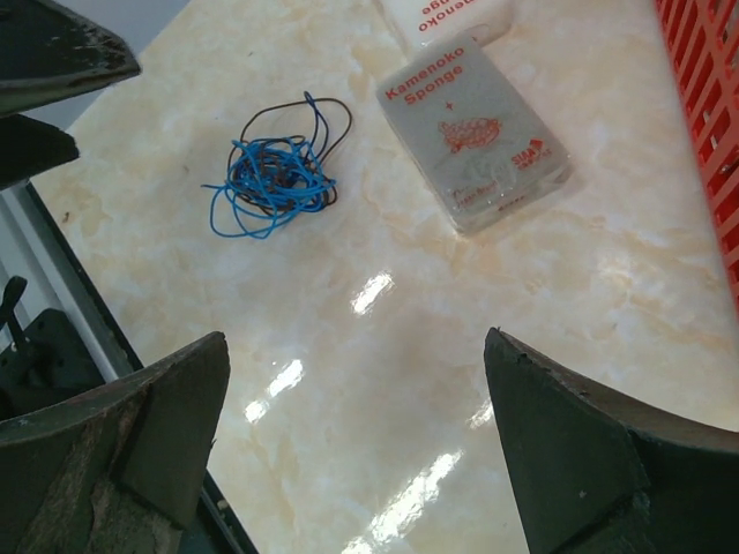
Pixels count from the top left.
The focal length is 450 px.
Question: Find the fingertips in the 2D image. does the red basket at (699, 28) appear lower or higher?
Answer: higher

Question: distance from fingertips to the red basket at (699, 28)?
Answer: 0.217 meters

